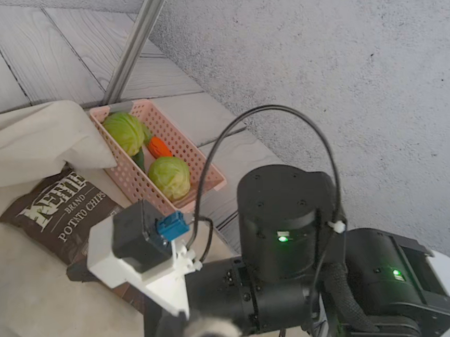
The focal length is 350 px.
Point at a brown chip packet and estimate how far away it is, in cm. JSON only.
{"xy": [58, 211], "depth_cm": 57.5}
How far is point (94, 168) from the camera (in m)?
0.74
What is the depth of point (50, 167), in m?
0.63
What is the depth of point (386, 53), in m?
0.63
